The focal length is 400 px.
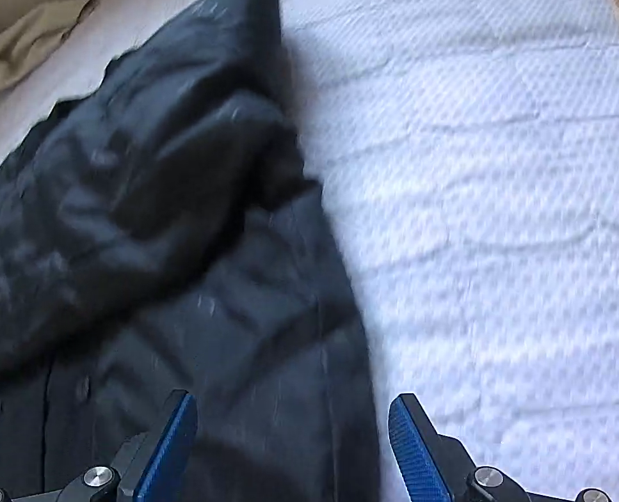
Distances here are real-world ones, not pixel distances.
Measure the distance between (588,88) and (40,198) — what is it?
361 millimetres

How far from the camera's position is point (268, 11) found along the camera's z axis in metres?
0.22

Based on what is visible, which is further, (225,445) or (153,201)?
(153,201)

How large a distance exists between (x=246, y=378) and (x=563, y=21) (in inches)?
11.83

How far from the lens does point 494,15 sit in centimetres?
21.8

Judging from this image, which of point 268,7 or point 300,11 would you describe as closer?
point 268,7

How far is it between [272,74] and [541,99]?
0.501ft

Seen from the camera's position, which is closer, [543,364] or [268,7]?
[543,364]

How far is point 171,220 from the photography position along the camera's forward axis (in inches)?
7.51

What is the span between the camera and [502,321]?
0.15 meters

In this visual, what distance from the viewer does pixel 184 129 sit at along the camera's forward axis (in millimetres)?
186

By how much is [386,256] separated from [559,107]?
0.434 ft

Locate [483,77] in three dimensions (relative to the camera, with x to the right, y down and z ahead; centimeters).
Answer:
(10.2, -10.4, 20.0)

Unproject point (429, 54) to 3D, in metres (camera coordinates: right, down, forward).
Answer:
(0.077, -0.127, 0.223)

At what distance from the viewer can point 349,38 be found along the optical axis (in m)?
0.26

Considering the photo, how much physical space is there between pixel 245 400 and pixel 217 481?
0.116 feet

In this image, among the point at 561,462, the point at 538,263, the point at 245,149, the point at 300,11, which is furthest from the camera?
the point at 300,11

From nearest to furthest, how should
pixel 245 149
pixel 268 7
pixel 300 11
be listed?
pixel 245 149
pixel 268 7
pixel 300 11

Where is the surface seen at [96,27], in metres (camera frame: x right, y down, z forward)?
(-0.363, -0.412, 0.541)

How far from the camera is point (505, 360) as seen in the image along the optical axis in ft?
0.46

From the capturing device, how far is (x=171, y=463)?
82 mm

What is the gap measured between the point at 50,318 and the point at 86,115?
0.14m

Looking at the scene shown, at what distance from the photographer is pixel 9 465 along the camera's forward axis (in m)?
0.21
